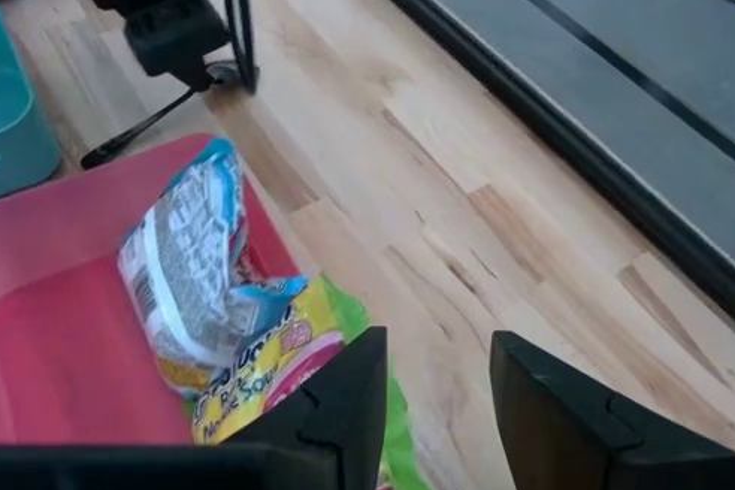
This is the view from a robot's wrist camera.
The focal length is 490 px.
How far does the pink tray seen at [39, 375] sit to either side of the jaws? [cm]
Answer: 22.4cm left.
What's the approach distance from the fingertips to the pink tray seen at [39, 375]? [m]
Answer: Around 0.152m forward.
